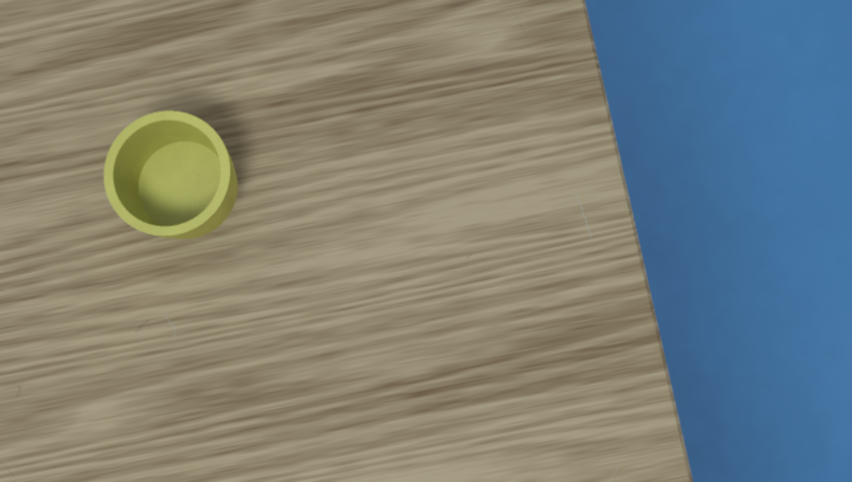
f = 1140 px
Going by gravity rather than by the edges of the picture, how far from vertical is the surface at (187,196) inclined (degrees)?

90

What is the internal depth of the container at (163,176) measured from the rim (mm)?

30

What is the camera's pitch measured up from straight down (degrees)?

8

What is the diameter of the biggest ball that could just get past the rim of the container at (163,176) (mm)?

49

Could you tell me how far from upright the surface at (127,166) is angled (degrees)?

6

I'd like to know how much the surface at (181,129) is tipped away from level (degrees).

85

